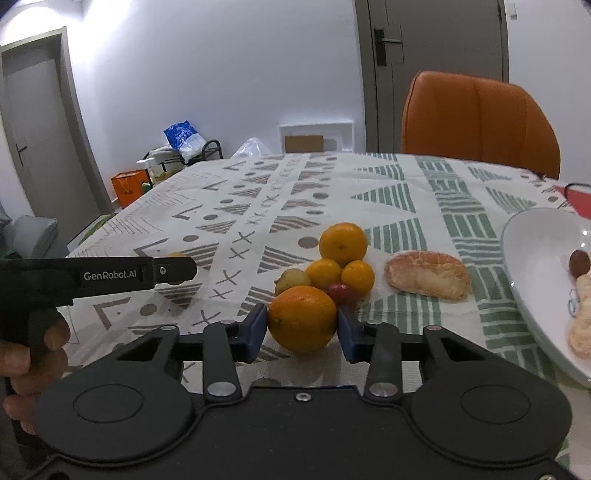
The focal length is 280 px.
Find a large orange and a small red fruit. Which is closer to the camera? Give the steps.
Large orange: at (302, 318), depth ≈ 12.3 cm
Small red fruit: at (341, 292), depth ≈ 17.9 cm
Compare the depths: 12.3 < 17.9
Closer: large orange
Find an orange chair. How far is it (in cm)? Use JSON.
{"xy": [480, 118], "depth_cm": 55.4}
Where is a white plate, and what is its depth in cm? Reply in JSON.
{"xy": [525, 255], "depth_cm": 17.6}
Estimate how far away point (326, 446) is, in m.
0.040
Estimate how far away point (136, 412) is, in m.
0.042
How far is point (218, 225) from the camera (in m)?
0.296
